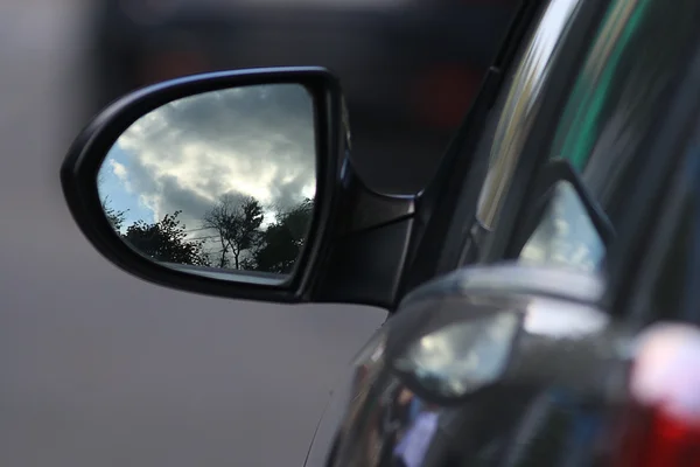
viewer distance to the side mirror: 1.2m.
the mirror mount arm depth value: 1.2m.
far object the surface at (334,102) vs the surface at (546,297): The surface at (334,102).
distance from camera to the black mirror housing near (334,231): 1.2m.
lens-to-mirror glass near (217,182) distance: 1.2m.
